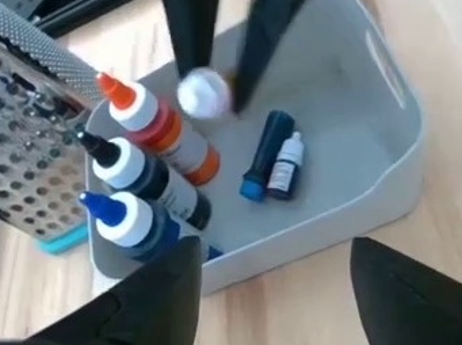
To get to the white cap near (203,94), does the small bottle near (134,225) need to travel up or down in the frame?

Up.

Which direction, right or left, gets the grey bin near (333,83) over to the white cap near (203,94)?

Left.

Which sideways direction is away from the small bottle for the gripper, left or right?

Right.

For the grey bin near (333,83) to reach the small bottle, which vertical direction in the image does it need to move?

Down.

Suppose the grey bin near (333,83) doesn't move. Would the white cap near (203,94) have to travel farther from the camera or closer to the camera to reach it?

Farther.

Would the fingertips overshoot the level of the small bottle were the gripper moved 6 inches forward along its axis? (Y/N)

Y.

